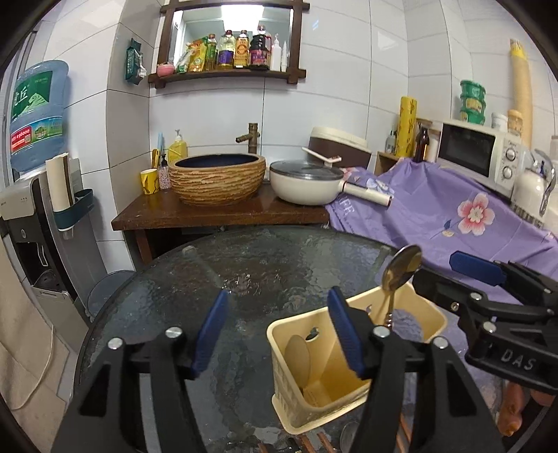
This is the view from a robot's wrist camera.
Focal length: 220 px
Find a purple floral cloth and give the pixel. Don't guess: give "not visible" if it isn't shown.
(453, 216)
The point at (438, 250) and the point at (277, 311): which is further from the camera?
The point at (438, 250)
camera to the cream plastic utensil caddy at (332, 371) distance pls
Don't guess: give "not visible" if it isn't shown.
19.8 centimeters
